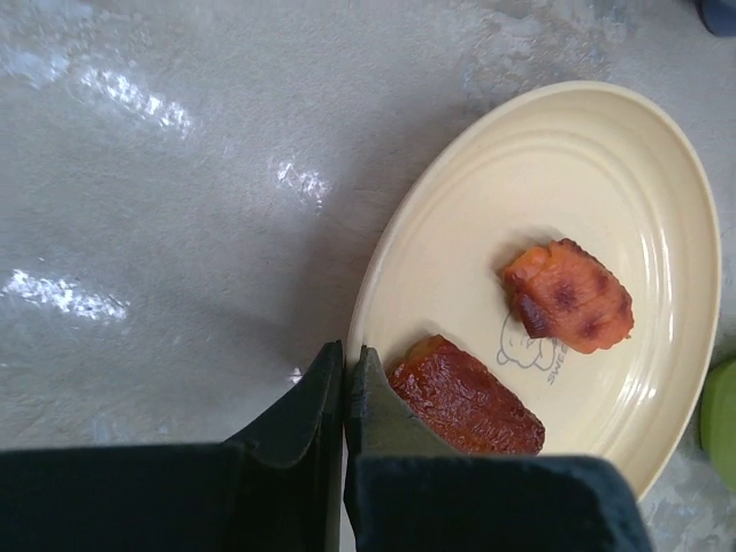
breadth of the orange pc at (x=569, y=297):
4.3 cm
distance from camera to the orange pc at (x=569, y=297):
17.4 cm
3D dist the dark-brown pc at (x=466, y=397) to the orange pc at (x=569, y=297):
5.8 cm
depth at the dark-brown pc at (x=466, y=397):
15.8 cm
